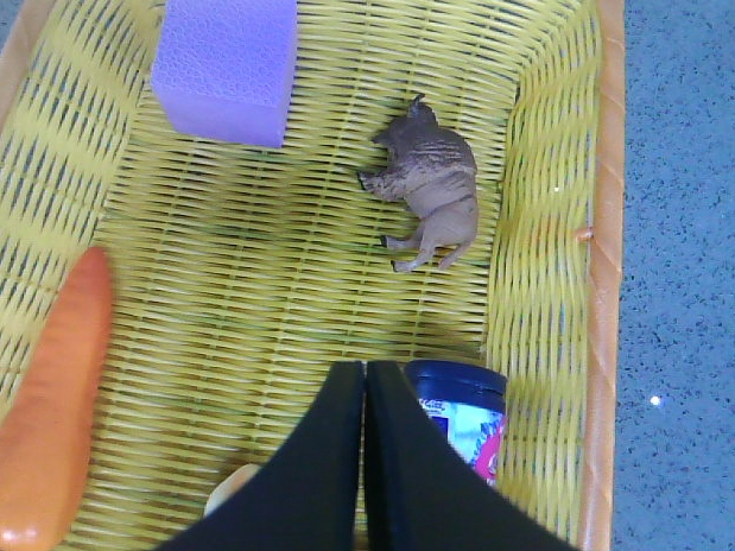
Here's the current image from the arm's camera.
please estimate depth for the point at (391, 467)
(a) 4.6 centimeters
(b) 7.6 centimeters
(b) 7.6 centimeters
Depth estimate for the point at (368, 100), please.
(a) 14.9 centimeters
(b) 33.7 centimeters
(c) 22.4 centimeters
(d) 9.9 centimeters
(b) 33.7 centimeters
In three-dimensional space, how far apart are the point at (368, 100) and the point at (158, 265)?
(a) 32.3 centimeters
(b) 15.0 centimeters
(b) 15.0 centimeters
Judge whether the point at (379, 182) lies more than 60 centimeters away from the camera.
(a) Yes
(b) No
(b) No
